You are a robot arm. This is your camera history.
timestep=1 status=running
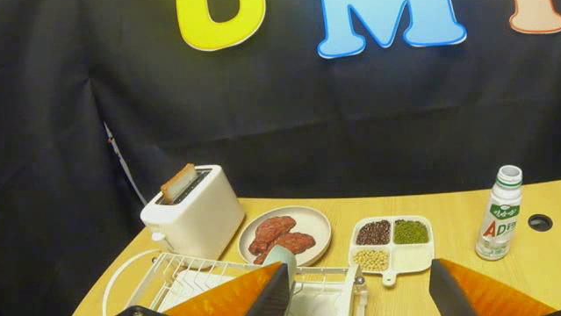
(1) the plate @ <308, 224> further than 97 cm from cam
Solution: nope
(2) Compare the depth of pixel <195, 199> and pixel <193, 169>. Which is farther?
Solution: pixel <193, 169>
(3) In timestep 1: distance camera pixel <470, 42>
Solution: roughly 49.7 cm
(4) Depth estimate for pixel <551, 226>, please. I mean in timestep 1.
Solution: roughly 36.1 cm
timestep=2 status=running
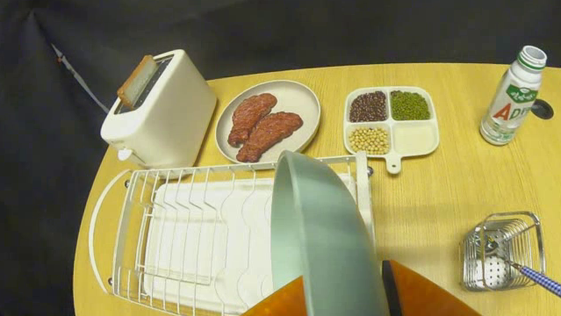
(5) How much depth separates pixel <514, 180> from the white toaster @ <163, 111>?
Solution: roughly 11.0 cm
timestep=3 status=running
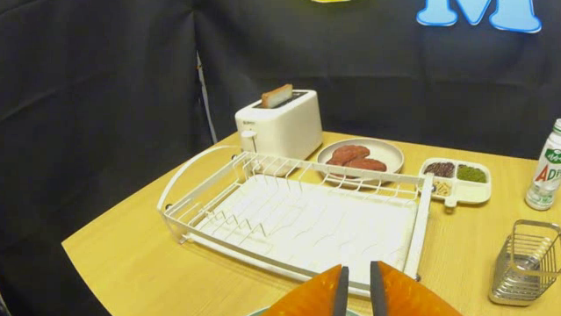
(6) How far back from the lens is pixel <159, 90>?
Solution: roughly 94.6 cm
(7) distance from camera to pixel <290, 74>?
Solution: roughly 91.9 cm
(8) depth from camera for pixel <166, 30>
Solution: roughly 87.7 cm
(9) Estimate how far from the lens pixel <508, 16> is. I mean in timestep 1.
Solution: roughly 42.5 cm
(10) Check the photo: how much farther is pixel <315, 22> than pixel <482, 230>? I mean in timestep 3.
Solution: roughly 41.4 cm
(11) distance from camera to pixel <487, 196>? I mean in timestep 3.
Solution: roughly 43.5 cm
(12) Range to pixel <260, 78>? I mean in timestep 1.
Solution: roughly 71.0 cm
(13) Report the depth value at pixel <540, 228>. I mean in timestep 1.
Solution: roughly 37.7 cm
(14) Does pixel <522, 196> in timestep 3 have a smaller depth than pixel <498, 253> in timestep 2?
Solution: nope
